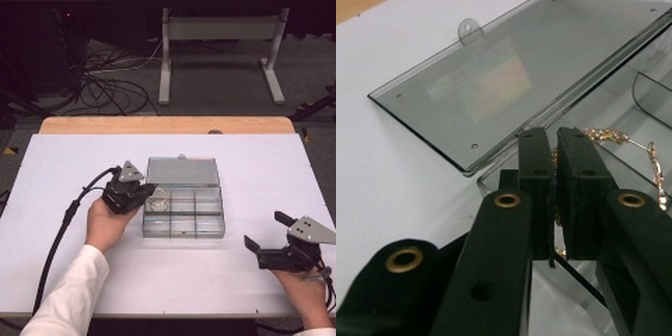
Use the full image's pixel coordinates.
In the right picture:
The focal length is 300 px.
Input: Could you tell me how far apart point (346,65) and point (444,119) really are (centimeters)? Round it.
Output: Estimated: 11 cm.
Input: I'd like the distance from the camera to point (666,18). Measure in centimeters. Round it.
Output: I'd estimate 17 cm.
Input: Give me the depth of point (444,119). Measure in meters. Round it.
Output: Roughly 0.20 m from the viewpoint.
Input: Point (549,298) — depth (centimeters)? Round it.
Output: Close to 14 cm.
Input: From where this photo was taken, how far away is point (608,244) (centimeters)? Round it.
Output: Somewhere near 7 cm.
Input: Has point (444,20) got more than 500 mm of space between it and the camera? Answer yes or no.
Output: No
